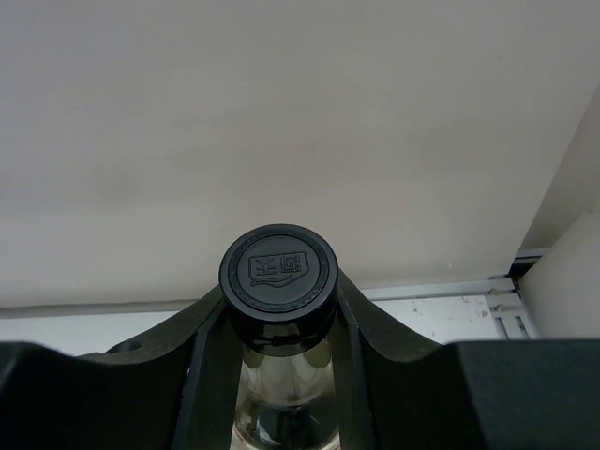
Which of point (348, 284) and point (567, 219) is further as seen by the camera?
point (567, 219)

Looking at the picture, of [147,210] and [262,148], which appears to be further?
[147,210]

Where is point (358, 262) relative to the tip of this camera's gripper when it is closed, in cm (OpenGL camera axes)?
(9.6, -3.7, -44.2)

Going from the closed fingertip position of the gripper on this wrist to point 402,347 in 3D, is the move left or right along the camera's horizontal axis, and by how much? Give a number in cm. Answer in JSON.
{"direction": "right", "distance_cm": 2.5}

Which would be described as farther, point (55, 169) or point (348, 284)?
point (55, 169)

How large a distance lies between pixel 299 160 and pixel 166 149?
156 millimetres

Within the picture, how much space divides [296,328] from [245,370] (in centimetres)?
4.4

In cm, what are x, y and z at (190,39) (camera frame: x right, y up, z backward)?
(-10.4, 17.6, -34.4)

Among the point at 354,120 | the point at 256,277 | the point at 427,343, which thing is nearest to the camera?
the point at 427,343

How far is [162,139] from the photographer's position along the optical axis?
16.56 inches

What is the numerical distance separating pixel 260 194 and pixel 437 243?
0.920 ft

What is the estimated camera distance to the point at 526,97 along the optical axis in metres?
0.392

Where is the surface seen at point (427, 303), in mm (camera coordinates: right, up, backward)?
(203, -123, -600)

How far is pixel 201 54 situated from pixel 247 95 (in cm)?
5.8

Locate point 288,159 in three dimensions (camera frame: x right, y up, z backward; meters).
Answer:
(-0.016, 0.081, -0.444)

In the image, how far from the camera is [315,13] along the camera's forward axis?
33.0 cm

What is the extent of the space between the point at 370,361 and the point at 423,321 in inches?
22.05

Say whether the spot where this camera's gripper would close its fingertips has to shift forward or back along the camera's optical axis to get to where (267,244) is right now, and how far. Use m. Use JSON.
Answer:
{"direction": "back", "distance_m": 0.039}

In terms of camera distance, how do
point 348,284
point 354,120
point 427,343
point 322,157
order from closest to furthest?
point 427,343, point 348,284, point 354,120, point 322,157

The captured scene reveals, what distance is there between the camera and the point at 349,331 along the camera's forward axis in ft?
0.282

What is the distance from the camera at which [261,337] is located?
101 mm

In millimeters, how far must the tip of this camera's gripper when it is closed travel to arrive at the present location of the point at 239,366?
41

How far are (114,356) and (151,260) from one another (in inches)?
21.66

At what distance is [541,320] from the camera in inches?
22.69

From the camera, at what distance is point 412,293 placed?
61.6 centimetres

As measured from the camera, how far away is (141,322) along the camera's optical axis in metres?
0.616

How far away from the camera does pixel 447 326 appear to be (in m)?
0.569
